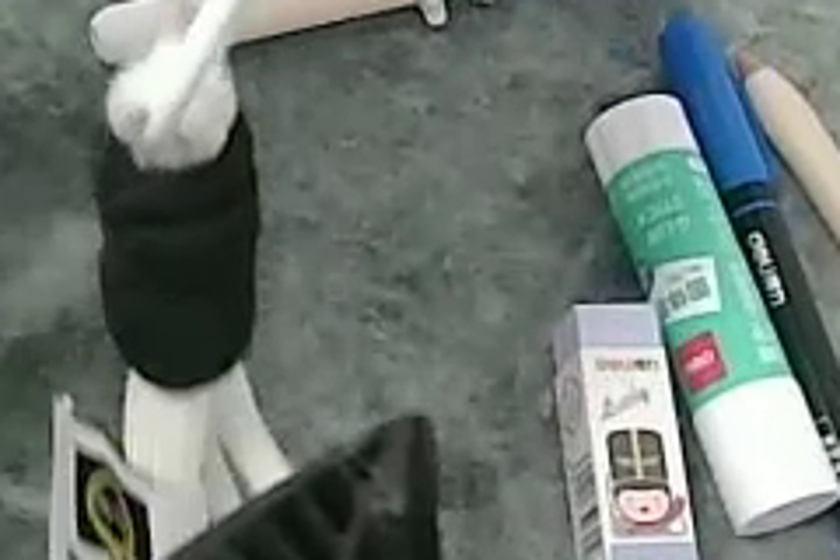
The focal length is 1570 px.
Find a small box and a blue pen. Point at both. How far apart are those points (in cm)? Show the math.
Small box: pixel (628, 491), depth ≈ 25.7 cm
Blue pen: pixel (698, 68), depth ≈ 31.6 cm
Gap across the image ≈ 7.5 cm
Depth gap = 31.6 - 25.7 = 5.9 cm
Straight-line distance = √(gap across the image² + depth gap²) = √(7.5² + 5.9²) = 9.5 cm
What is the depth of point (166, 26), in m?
0.292
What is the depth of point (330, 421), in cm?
26.6
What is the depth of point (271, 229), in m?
0.282
